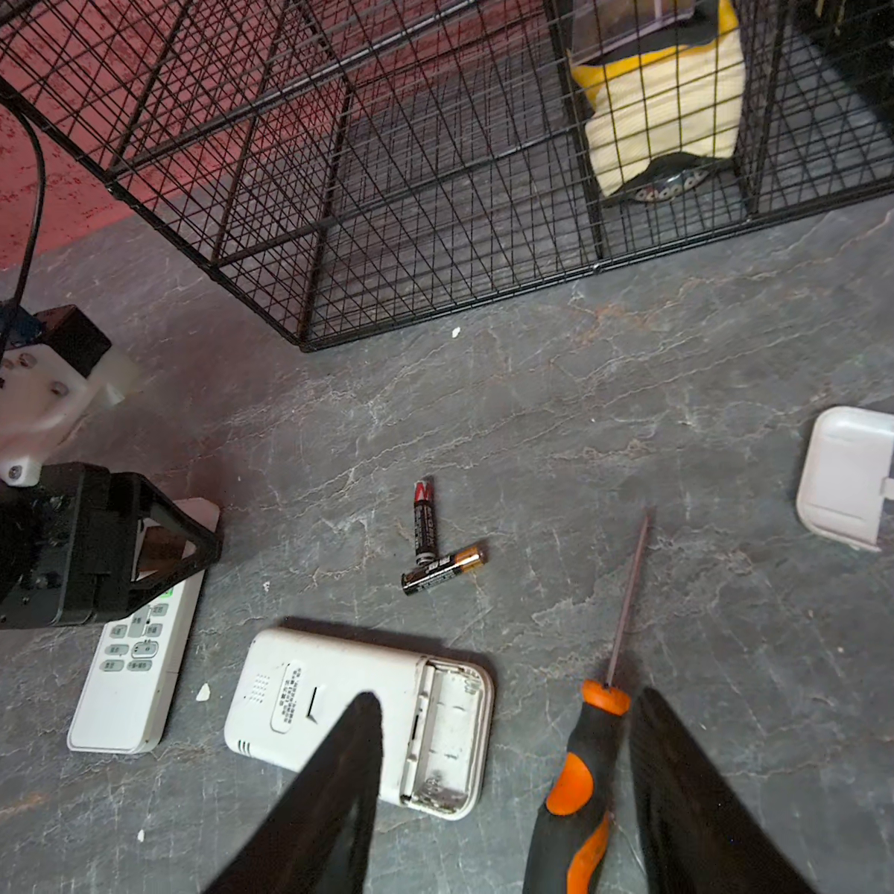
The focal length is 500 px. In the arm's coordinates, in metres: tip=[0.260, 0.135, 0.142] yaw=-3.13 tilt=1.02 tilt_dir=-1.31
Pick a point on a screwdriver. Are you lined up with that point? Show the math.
Screwdriver: at (572, 790)
Going straight down, the gripper lands at: (608, 725)
Gap right in the image ≈ -0.015 m
Gap up in the image ≈ -0.020 m
Image right, in the arm's axes = (cos(yaw), sin(yaw)) = (cos(-3.13), sin(-3.13)) = (-1.000, -0.012)
Image up, in the arm's axes = (-sin(yaw), cos(yaw)) = (0.012, -1.000)
Move = gap right * image right + gap up * image up = -0.015 * (-1.000, -0.012) + (-0.020) * (0.012, -1.000) = (0.015, 0.020) m
Target = tip + move = (0.260, 0.135) + (0.015, 0.020) = (0.275, 0.155) m
Distance to move = sqrt(0.015^2 + 0.020^2) = 0.025 m
Lined up (within 0.02 m)? 0.025 >= 0.02, so no
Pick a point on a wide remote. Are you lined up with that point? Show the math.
Wide remote: at (325, 690)
Going straight down, the gripper lands at: (608, 725)
Gap right in the image ≈ -0.131 m
Gap up in the image ≈ 0.015 m
Image right, in the arm's axes = (cos(yaw), sin(yaw)) = (cos(-3.13), sin(-3.13)) = (-1.000, -0.012)
Image up, in the arm's axes = (-sin(yaw), cos(yaw)) = (0.012, -1.000)
Move = gap right * image right + gap up * image up = -0.131 * (-1.000, -0.012) + 0.015 * (0.012, -1.000) = (0.131, -0.013) m
Target = tip + move = (0.260, 0.135) + (0.131, -0.013) = (0.391, 0.122) m
Distance to move = sqrt(0.131^2 + (-0.013)^2) = 0.132 m
Lined up (within 0.02 m)? 0.132 >= 0.02, so no
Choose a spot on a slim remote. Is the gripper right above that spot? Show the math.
Slim remote: at (132, 680)
Going straight down, the gripper lands at: (608, 725)
Gap right in the image ≈ -0.256 m
Gap up in the image ≈ 0.022 m
Image right, in the arm's axes = (cos(yaw), sin(yaw)) = (cos(-3.13), sin(-3.13)) = (-1.000, -0.012)
Image up, in the arm's axes = (-sin(yaw), cos(yaw)) = (0.012, -1.000)
Move = gap right * image right + gap up * image up = -0.256 * (-1.000, -0.012) + 0.022 * (0.012, -1.000) = (0.256, -0.019) m
Target = tip + move = (0.260, 0.135) + (0.256, -0.019) = (0.516, 0.116) m
Distance to move = sqrt(0.256^2 + (-0.019)^2) = 0.257 m
Lined up (within 0.02 m)? 0.257 >= 0.02, so no
